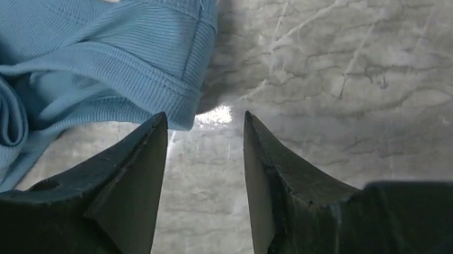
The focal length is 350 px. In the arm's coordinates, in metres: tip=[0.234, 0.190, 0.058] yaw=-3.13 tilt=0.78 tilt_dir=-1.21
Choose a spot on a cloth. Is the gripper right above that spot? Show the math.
Cloth: pixel (31, 58)
Spot straight below the gripper: (235, 100)
Gap right in the picture ≈ -0.134 m
Gap up in the picture ≈ 0.019 m
Picture right, in the arm's axes = (cos(yaw), sin(yaw)) = (cos(-3.13), sin(-3.13)) = (-1.000, -0.012)
Picture up, in the arm's axes = (-sin(yaw), cos(yaw)) = (0.012, -1.000)
Move = gap right × picture right + gap up × picture up = -0.134 × (-1.000, -0.012) + 0.019 × (0.012, -1.000) = (0.134, -0.017) m
Goal = tip + move = (0.234, 0.190) + (0.134, -0.017) = (0.368, 0.173) m
Length of the move = √(0.134² + (-0.017)²) = 0.135 m
Lined up (within 0.02 m)? 0.135 ≥ 0.02, so no
